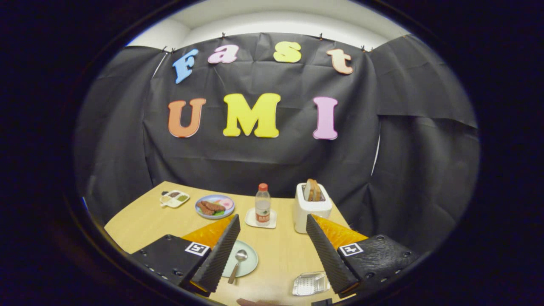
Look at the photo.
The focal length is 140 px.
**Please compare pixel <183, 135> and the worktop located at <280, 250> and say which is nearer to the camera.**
The worktop located at <280, 250>.

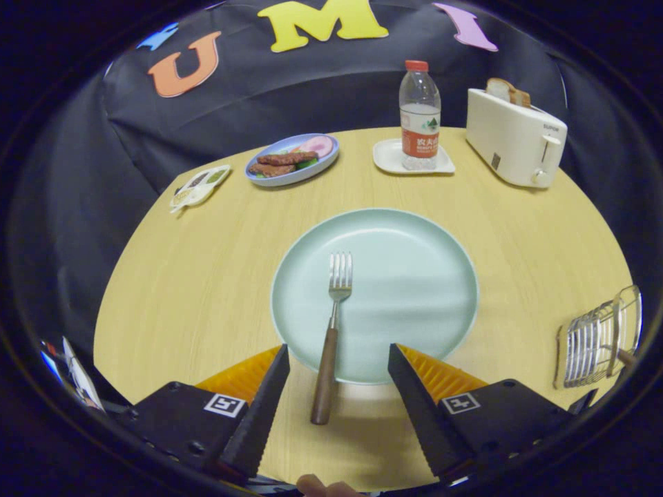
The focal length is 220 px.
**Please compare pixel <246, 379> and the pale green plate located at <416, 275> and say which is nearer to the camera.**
Pixel <246, 379>.

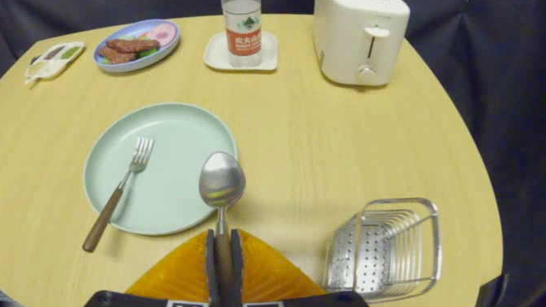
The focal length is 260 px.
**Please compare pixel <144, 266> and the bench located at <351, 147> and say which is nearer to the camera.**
Pixel <144, 266>.

